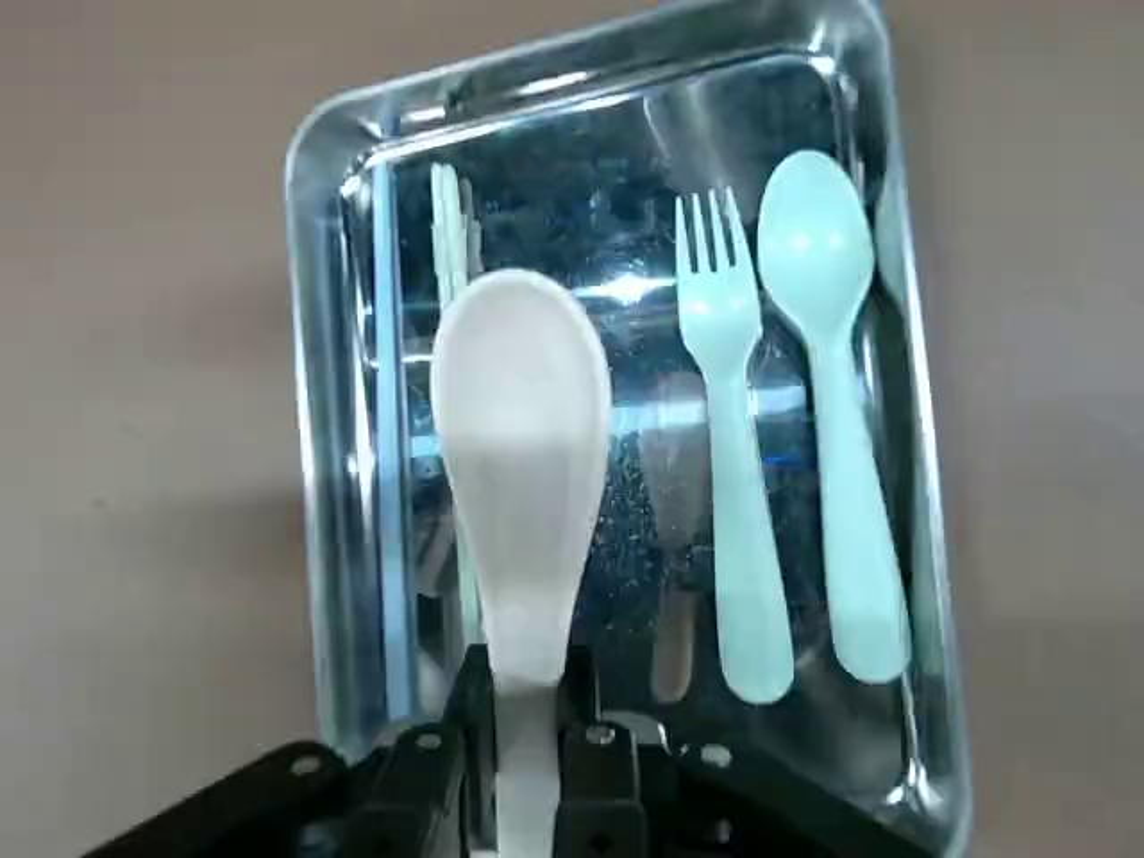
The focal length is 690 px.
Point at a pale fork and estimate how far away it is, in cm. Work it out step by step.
Pixel: (733, 483)
Endpoints: (709, 192), (755, 703)
Size in pixels = sqrt((755 - 709)^2 + (703 - 192)^2) = 513 px
Physical size ≈ 16.3 cm
Depth = focal length * physical size / size in pixels = 690 * 16.3 / 513 = 21.9 cm
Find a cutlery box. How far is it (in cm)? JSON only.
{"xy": [324, 447], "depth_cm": 25.0}
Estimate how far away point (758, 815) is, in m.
0.089
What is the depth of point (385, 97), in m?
0.244
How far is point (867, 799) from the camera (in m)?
0.208
